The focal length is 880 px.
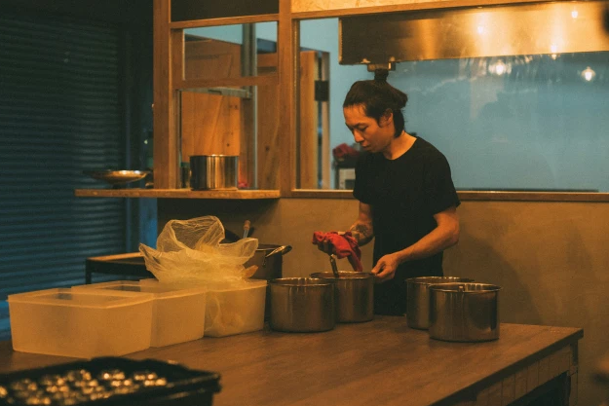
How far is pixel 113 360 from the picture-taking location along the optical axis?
1.76 m

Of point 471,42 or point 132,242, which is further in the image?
point 132,242

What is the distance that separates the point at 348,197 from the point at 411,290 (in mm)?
2067

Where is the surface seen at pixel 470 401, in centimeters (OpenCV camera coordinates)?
(39, 46, 206)

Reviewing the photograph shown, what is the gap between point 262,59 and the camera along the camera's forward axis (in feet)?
17.0

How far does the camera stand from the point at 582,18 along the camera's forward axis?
4.30m

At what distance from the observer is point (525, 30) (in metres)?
4.43

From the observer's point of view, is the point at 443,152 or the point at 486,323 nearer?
the point at 486,323

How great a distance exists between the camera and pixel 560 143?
4450mm

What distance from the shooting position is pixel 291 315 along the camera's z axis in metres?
2.68

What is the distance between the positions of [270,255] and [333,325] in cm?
35

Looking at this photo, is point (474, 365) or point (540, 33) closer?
point (474, 365)

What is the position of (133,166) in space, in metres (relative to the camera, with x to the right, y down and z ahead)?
(-1.58, -0.33, 8.02)

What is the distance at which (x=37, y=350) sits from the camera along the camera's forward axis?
7.72ft

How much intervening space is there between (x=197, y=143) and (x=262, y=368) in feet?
11.3

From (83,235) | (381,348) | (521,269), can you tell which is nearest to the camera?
(381,348)

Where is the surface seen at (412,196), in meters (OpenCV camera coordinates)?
(0.43, -0.03, 3.50)

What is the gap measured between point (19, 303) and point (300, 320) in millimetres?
827

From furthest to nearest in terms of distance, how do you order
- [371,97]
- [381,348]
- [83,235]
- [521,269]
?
[83,235] → [521,269] → [371,97] → [381,348]

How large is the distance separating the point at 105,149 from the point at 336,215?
12.0 ft

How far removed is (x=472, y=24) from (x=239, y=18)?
4.63 ft

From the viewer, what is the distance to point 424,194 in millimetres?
3478

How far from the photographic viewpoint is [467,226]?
4494mm
